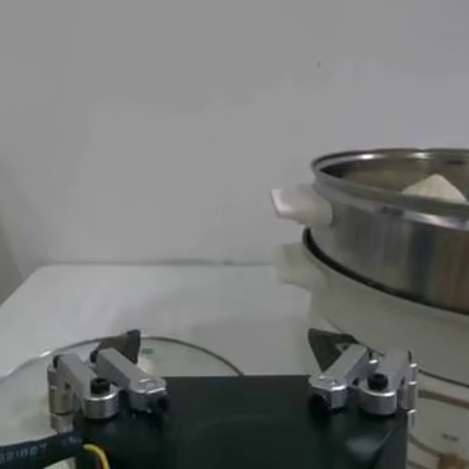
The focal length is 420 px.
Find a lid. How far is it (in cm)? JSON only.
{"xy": [3, 417], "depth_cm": 38.7}
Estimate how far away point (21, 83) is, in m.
0.633
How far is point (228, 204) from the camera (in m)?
0.687
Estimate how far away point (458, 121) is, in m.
0.626
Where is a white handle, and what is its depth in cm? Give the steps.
Pixel: (300, 205)
Edges: (274, 206), (330, 206)
Size in the image = 330 − 274 = 56 px
True size ≈ 4.6 cm
Depth = focal length × true size ÷ size in the image = 420 × 4.6 ÷ 56 = 34.5 cm
